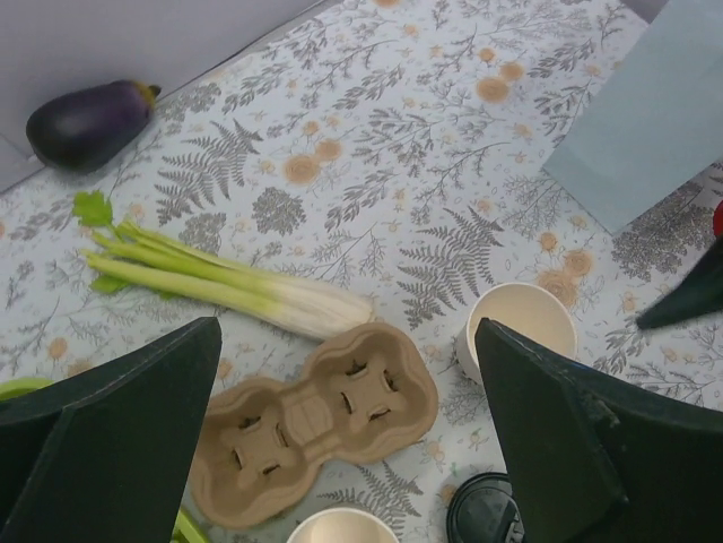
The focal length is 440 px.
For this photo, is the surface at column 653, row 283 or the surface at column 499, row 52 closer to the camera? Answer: The surface at column 653, row 283.
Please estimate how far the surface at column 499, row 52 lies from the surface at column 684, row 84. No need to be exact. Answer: 281 mm.
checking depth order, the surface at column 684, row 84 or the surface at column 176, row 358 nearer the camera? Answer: The surface at column 176, row 358.
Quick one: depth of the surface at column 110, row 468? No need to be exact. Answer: 84 mm.
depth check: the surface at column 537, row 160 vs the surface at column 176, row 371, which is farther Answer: The surface at column 537, row 160.
